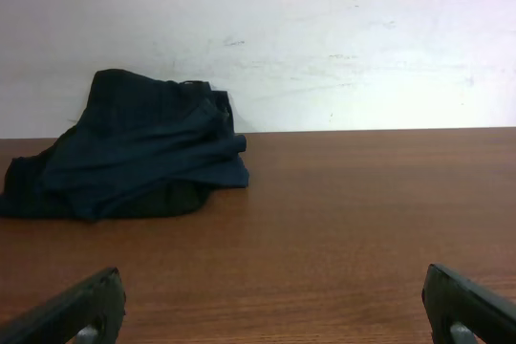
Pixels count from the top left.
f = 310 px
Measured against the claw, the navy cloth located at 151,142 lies left.
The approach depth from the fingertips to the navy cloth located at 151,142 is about 12.5 inches.
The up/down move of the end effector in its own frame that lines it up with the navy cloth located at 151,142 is 2.9 inches down.
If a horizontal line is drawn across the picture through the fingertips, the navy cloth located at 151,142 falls above it.
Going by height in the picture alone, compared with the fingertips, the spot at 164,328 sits lower.
